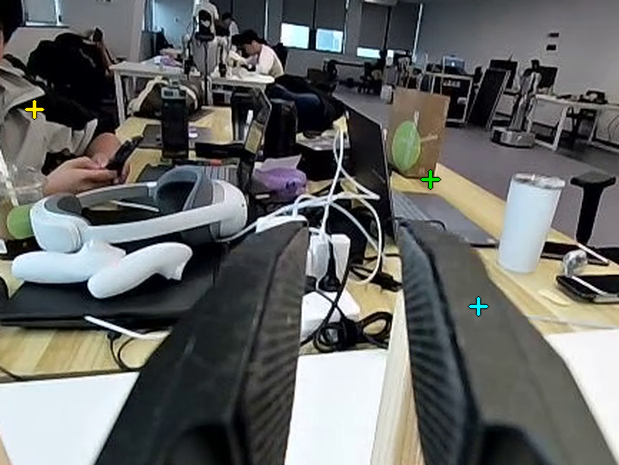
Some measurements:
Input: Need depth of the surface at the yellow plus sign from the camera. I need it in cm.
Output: 106.4 centimeters
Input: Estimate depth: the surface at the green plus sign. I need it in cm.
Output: 139.1 centimeters
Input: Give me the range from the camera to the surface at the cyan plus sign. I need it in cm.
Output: 6.3 centimeters
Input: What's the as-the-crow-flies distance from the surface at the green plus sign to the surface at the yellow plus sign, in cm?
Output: 108.8 centimeters
